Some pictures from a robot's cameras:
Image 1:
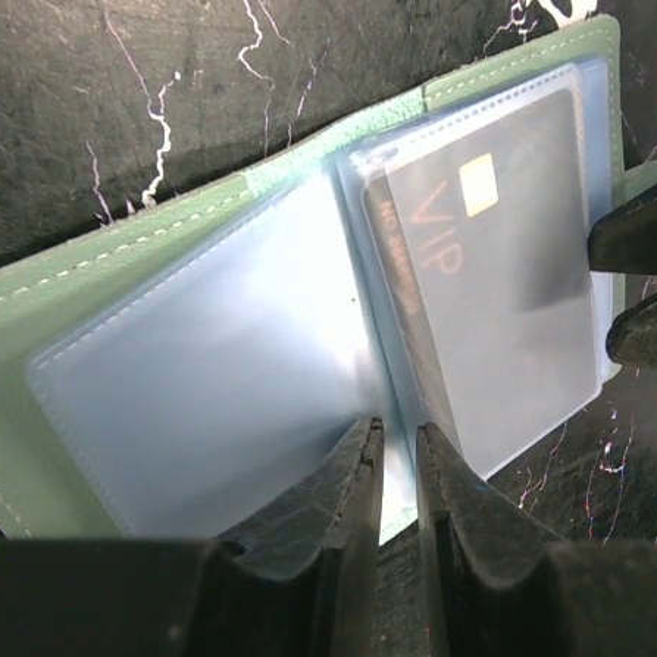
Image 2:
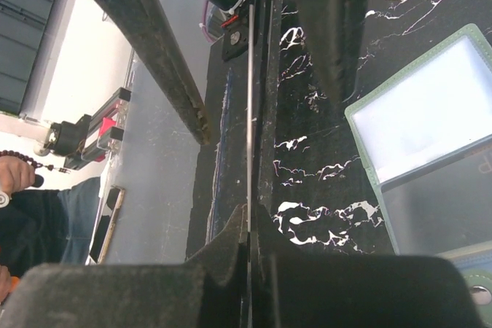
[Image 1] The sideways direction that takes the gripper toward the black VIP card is right.
